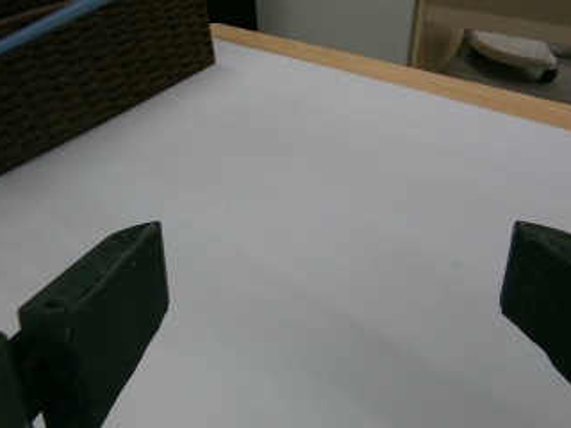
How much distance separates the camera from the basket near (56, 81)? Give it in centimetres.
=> 39.2 cm.
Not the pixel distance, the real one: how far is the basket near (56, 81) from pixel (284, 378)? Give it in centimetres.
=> 36.4 cm.
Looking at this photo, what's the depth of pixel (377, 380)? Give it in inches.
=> 8.5 in.
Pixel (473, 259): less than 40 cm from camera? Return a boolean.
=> True
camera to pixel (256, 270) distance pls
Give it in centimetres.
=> 28.1 cm.
